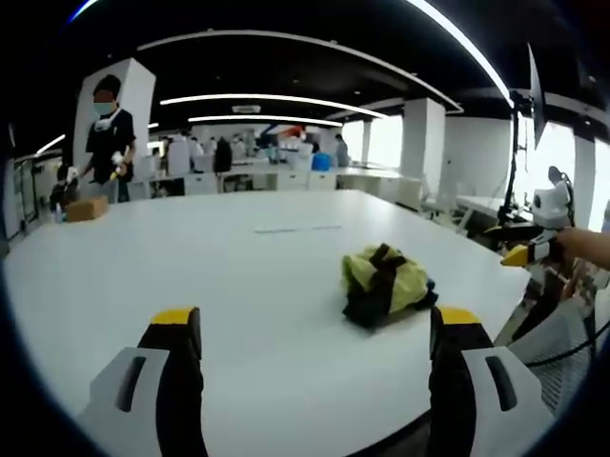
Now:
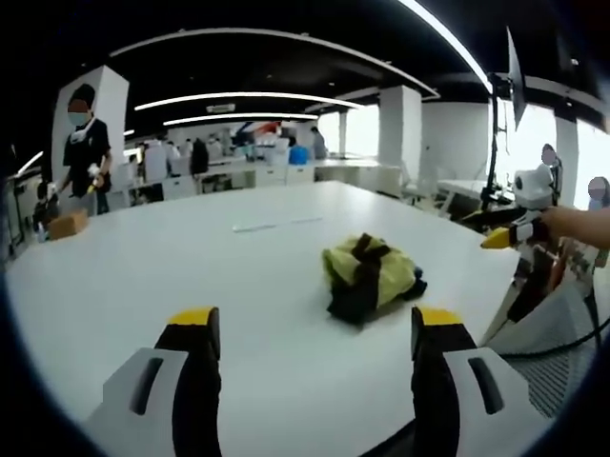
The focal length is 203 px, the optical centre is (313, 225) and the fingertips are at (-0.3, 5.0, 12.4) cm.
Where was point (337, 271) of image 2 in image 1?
[356, 277]
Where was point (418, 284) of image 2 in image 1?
[430, 295]
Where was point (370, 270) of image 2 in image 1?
[386, 278]
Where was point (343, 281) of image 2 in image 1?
[360, 286]
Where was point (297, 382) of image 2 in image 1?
[308, 378]
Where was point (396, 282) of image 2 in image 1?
[410, 291]
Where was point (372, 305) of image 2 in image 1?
[384, 311]
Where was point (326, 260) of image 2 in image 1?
[345, 266]
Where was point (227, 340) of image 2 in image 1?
[234, 337]
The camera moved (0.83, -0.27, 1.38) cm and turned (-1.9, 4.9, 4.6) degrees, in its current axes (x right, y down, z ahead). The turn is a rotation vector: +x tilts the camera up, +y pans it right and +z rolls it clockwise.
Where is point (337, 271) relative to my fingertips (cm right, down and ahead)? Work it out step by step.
Same point in image 1: (356, 277)
Lens distortion: small
Corrected for the turn = (356, 277) rotated by (1.9, -4.9, -4.6) degrees = (342, 266)
Shift in x = 342 - 337 = 5 px, too small to triangulate
Estimated depth: about 29.0 cm
Right of the camera: about 3.5 cm
Down from the camera: about 6.9 cm
From the fingertips = (right, down, depth) - fingertips = (3.5, 6.9, 29.0) - (-0.3, 5.0, 12.4) = (3.8, 1.9, 16.6) cm
If I closed now, would that point be between the fingertips? no
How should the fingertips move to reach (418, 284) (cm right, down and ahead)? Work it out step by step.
Same point in image 1: (430, 295)
Lens distortion: too large to triangulate
Estimated depth: about 30.2 cm
Right of the camera: about 18.0 cm
Down from the camera: about 10.1 cm
From the fingertips = (right, down, depth) - fingertips = (18.0, 10.1, 30.2) - (-0.3, 5.0, 12.4) = (18.3, 5.1, 17.8) cm
If I closed now, would that point be between the fingertips? no
